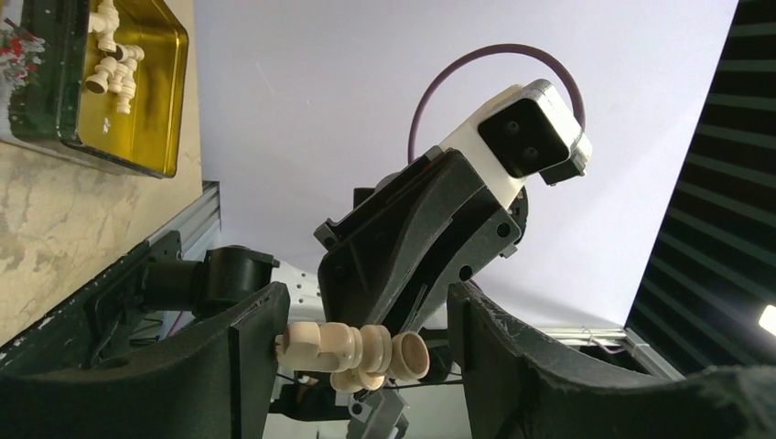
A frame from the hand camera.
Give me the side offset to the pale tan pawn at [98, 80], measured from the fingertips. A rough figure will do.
Left 0.26m.
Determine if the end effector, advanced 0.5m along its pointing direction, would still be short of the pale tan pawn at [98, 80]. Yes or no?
No.
